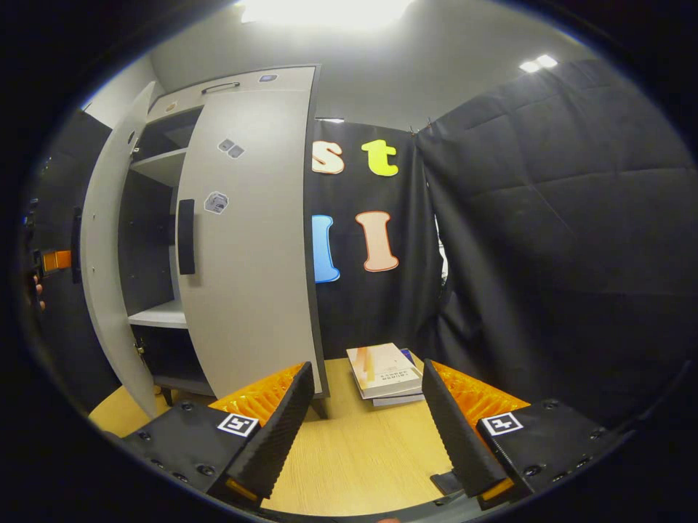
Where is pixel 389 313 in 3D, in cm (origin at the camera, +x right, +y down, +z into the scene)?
(18.3, 27.0, 102.2)

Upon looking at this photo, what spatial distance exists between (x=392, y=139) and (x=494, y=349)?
1.272m

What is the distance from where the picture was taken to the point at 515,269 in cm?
63.4

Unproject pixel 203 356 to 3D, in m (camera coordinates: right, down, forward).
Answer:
(-0.304, 0.215, 0.369)

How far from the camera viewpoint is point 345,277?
3.134 feet

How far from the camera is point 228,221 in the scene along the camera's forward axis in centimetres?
37.0

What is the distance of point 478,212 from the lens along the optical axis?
2.544ft

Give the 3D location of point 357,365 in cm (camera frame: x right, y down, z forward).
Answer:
(2.0, 35.7, 63.6)

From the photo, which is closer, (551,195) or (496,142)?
(551,195)

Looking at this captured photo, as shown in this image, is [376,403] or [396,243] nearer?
[376,403]

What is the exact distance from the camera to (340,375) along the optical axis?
72.1 cm

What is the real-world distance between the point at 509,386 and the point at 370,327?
26.35 inches

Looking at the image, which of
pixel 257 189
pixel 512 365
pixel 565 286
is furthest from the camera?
pixel 512 365

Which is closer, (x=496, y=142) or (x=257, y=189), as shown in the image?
(x=257, y=189)

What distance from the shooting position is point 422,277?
106.7 centimetres

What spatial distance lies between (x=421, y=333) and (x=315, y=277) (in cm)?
62.0

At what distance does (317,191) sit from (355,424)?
96.9 cm

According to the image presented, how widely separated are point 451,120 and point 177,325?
1.346 m

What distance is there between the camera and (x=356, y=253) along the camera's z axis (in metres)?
0.981

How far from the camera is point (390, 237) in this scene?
1.045 meters

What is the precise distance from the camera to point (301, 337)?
16.69 inches

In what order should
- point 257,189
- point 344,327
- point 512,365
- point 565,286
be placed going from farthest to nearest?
1. point 344,327
2. point 512,365
3. point 565,286
4. point 257,189

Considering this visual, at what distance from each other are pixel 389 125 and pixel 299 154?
3.603 feet
